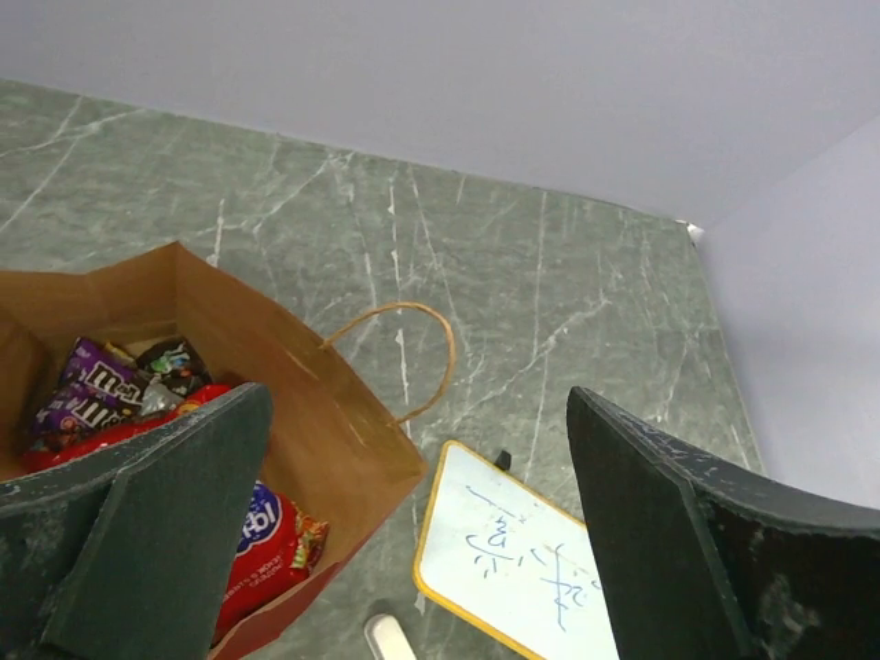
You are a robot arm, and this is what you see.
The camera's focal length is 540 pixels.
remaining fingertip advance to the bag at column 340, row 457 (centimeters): 12.1
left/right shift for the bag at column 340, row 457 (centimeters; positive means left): 8.2
